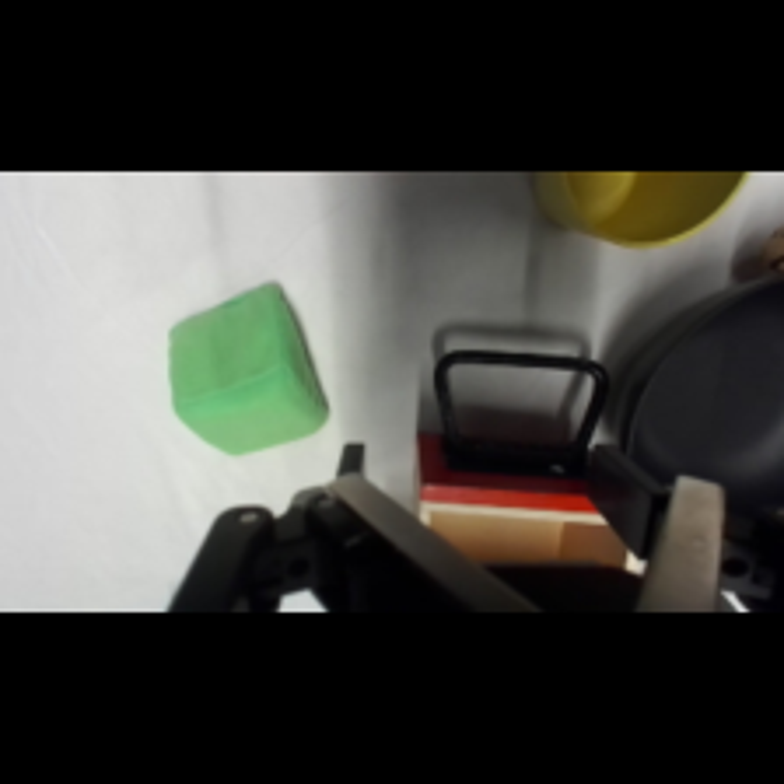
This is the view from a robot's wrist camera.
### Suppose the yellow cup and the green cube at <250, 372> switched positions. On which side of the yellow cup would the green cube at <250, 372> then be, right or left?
right

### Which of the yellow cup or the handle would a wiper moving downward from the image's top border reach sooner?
the yellow cup

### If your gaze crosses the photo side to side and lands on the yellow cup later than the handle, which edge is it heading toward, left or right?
right

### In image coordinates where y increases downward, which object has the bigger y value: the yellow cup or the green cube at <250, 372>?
the green cube

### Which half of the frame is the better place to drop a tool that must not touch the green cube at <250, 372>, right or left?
right

